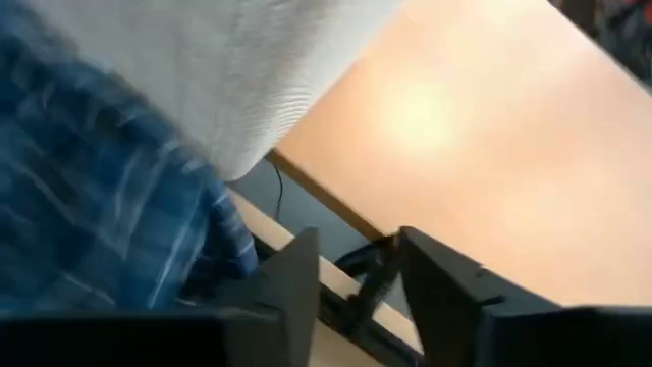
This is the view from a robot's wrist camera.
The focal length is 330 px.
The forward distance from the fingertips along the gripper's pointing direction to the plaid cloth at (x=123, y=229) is 66 mm.
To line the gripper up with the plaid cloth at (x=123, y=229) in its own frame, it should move 125 mm left and 32 mm down.
